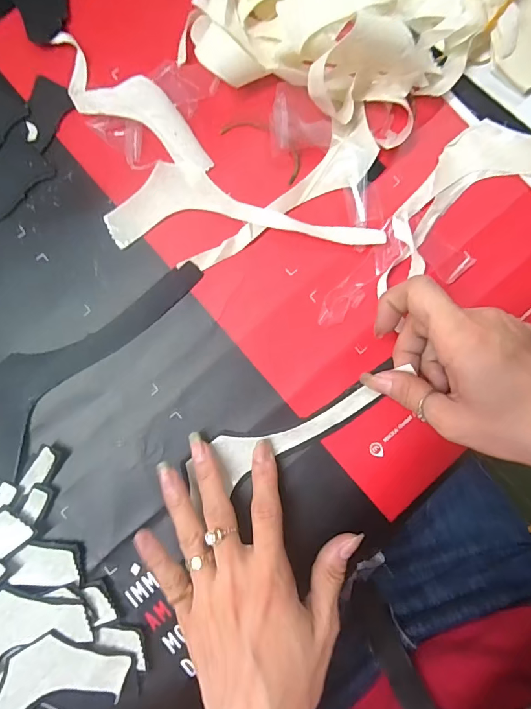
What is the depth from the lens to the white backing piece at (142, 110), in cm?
27.6
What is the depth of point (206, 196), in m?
0.274
